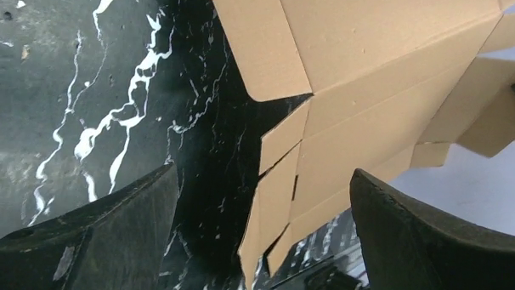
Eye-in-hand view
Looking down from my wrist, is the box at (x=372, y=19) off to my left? No
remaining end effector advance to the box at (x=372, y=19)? 16.9 cm in the pointing direction.
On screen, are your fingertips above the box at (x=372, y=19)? No.
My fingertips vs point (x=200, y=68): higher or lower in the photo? In the photo, the fingertips appear lower than point (x=200, y=68).
